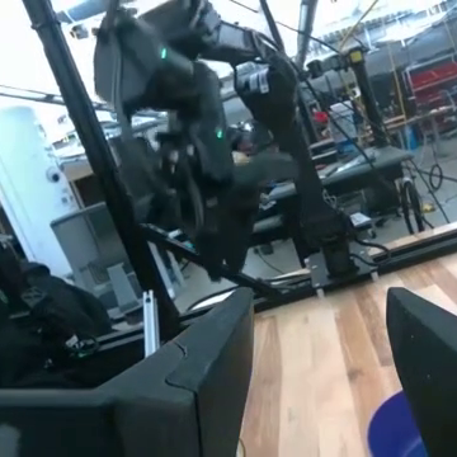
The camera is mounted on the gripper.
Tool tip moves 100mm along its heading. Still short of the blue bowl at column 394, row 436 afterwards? yes
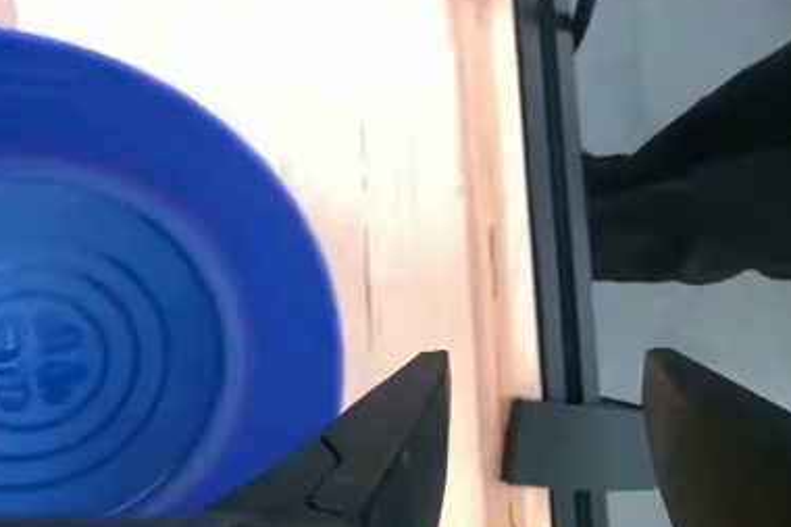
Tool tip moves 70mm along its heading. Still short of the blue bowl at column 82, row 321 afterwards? no
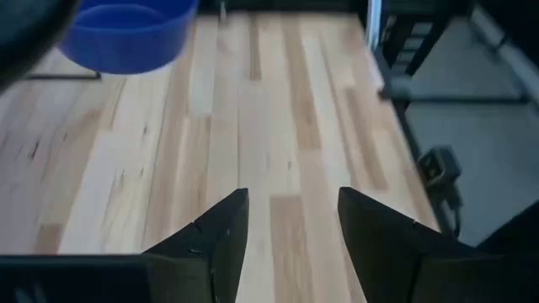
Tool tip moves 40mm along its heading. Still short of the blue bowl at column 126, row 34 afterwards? yes
